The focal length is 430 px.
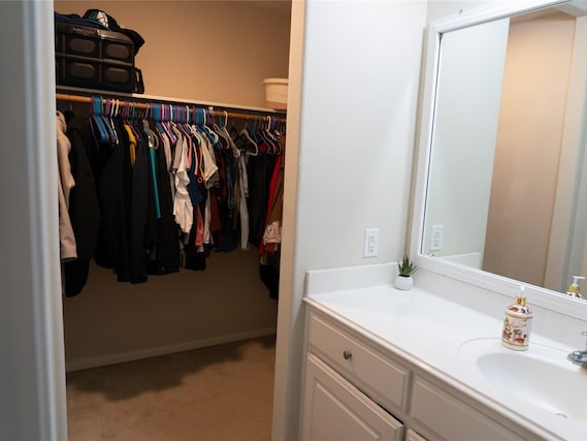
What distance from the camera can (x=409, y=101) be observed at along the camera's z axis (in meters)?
1.86

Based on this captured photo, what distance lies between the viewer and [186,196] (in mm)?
2421

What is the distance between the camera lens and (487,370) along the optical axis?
126cm

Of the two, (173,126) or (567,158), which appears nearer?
(567,158)

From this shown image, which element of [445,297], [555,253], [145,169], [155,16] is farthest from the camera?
[155,16]

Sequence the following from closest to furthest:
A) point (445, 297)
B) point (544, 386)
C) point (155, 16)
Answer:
point (544, 386) → point (445, 297) → point (155, 16)

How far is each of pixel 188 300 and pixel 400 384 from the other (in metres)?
2.17

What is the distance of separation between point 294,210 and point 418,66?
861mm

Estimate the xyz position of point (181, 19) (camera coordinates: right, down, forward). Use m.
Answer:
(-0.75, -1.35, 2.87)

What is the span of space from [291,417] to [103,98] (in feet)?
6.25

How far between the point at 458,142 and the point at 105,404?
235cm

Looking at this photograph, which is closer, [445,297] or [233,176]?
[445,297]

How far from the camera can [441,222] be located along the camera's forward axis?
75.1 inches

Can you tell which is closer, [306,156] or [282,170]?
[306,156]

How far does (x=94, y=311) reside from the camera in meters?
2.83

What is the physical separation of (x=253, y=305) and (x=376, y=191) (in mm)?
1902

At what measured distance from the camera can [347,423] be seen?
1494 mm

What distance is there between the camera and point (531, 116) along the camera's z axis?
61.6 inches

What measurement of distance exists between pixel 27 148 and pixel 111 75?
2.34m

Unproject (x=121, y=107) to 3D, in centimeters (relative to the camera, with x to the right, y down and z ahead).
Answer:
(-95, -62, 238)

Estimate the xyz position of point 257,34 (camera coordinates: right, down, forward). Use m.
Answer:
(-0.27, -1.39, 3.19)

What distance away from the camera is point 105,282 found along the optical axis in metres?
2.83

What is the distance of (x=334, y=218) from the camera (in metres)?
1.74
